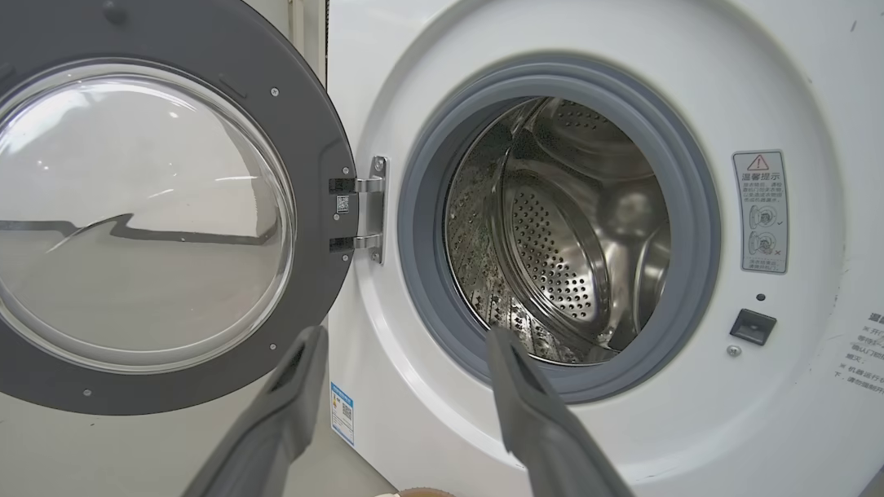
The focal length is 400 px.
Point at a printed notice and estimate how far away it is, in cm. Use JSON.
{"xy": [758, 164], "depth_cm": 25.4}
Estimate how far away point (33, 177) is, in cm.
32.0
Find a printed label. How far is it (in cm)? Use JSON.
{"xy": [342, 405], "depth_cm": 69.2}
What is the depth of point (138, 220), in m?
0.367
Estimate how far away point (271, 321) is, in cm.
49.5
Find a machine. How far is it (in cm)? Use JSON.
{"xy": [595, 166], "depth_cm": 62.4}
